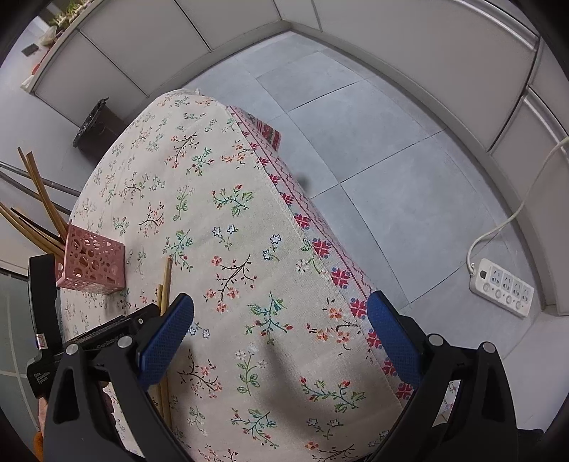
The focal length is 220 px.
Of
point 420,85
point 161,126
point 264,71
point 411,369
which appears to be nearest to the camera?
point 411,369

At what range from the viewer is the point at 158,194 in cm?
26.6

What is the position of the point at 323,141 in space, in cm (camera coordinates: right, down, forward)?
(10.9, -24.3, 52.4)

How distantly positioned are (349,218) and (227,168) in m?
0.30

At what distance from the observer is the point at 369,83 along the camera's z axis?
0.54 metres

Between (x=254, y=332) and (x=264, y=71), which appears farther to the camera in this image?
(x=264, y=71)

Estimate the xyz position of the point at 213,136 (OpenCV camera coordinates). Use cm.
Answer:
(-9.0, -13.1, 26.1)

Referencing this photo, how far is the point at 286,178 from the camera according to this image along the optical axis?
0.732 ft

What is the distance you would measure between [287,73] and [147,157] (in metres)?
0.66

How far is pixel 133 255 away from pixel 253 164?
20.5cm

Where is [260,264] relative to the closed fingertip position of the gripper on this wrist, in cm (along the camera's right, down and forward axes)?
(-1.9, -1.0, 6.0)

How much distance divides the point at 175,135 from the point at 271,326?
291 mm

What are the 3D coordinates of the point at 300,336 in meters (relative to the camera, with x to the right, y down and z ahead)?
(0.015, 0.080, 0.161)

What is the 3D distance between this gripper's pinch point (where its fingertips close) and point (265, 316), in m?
0.06

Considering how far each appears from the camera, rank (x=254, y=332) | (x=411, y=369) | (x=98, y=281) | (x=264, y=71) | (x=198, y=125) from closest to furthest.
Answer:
1. (x=411, y=369)
2. (x=254, y=332)
3. (x=98, y=281)
4. (x=198, y=125)
5. (x=264, y=71)

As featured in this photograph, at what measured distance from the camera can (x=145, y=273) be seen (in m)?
0.23

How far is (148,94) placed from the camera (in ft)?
2.71

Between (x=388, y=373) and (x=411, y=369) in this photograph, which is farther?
(x=388, y=373)

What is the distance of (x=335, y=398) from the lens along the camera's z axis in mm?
136

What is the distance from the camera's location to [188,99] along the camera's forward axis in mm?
336

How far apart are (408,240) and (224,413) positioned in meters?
0.43

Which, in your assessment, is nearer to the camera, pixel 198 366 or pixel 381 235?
pixel 198 366

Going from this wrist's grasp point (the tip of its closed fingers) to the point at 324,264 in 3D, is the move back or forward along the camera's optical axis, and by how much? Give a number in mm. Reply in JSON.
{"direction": "forward", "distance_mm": 44}

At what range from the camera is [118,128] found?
746mm

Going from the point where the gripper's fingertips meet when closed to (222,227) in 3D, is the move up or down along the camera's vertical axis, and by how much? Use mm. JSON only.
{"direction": "up", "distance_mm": 44}

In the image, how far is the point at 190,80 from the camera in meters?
0.89

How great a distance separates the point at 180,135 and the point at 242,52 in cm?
99.3
